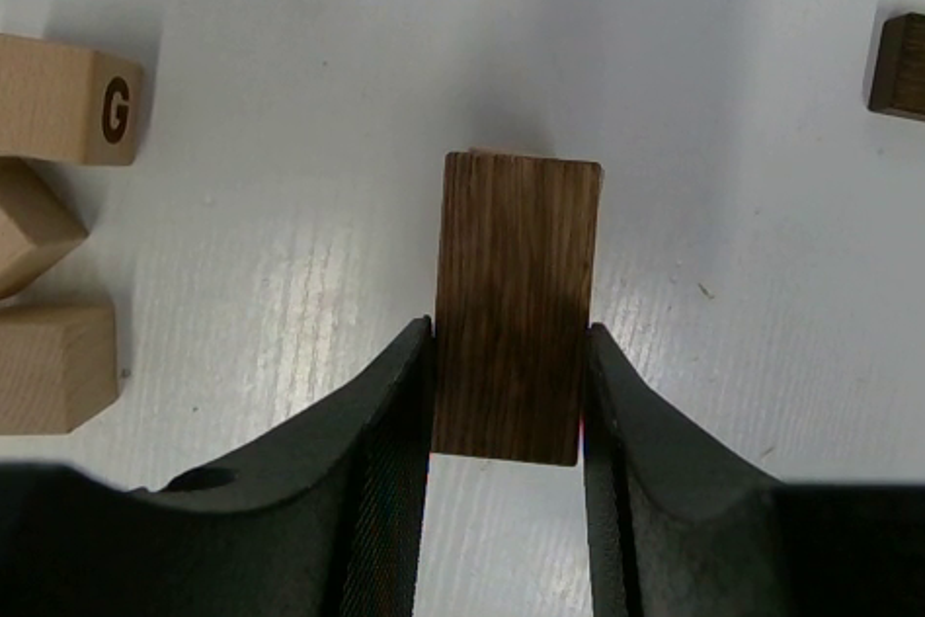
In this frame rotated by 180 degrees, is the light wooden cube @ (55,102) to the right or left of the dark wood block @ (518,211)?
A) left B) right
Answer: B
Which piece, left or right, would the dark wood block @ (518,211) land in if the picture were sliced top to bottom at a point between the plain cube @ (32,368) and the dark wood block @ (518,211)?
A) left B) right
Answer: B
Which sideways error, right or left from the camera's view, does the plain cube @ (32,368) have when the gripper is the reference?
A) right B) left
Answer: B
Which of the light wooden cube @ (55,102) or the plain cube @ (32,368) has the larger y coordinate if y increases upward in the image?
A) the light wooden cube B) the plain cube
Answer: A
